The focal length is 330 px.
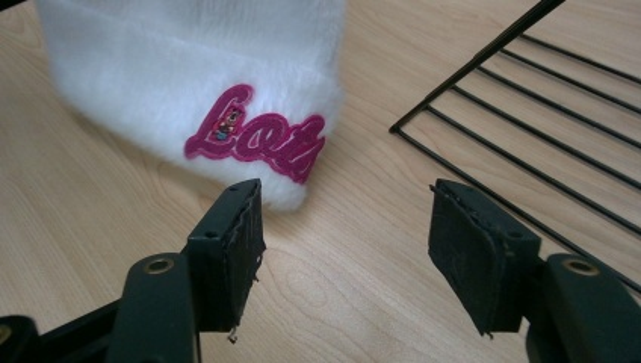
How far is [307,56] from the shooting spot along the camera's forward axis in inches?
6.92

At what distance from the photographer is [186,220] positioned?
19.7cm

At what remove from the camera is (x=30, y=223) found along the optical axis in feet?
0.662

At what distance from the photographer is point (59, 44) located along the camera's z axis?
8.92 inches

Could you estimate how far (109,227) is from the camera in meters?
0.197

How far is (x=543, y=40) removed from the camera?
10.75 inches

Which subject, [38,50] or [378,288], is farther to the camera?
[38,50]

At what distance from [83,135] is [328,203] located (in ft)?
0.626

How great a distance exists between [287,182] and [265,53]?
0.074 metres

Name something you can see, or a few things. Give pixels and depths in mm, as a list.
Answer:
- pink lettering [257, 136]: 173 mm

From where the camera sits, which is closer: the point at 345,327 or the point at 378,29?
the point at 345,327

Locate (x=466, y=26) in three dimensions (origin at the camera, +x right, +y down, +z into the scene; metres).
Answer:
(0.130, -0.137, 0.289)

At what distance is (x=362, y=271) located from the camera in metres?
0.175

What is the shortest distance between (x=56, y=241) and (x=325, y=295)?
6.43 inches

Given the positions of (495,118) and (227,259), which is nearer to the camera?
(227,259)

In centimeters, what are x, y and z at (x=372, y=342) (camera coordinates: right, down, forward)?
(2.5, 7.7, 15.6)

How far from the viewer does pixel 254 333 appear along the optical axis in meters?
0.161

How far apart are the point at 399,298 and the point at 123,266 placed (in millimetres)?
152
